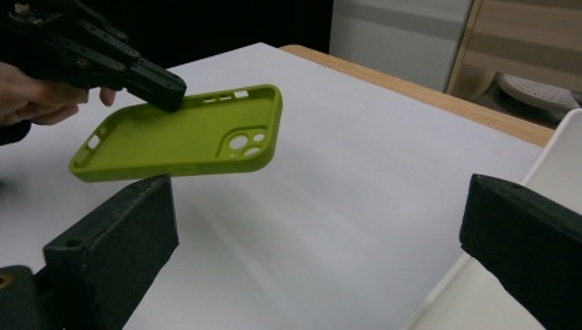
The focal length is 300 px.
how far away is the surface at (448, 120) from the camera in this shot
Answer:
15.6 in.
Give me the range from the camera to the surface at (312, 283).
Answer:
8.6 in.
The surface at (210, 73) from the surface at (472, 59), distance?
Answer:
50.0 in.
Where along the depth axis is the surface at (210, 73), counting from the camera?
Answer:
21.6 in.
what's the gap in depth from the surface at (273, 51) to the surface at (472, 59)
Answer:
27.0 in.
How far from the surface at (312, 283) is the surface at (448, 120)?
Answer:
11.8 in.
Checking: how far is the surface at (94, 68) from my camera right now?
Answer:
8.2 in.
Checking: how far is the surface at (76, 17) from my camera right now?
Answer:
8.7 in.
